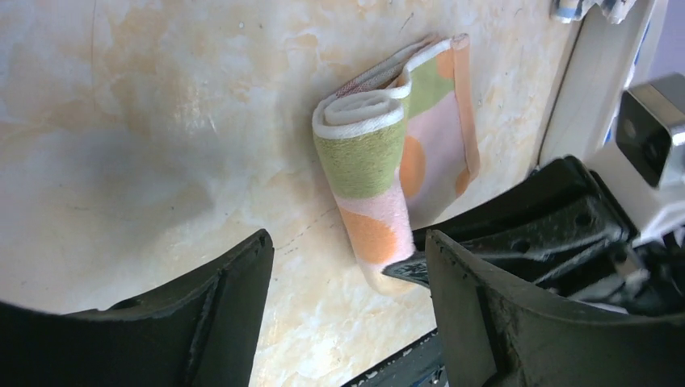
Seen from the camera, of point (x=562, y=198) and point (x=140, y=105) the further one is point (x=562, y=198).
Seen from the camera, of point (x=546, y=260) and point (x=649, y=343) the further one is point (x=546, y=260).
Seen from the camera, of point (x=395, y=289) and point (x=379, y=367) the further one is point (x=379, y=367).
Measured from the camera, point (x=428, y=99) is 23 cm away.
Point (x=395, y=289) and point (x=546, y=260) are 9 cm apart.
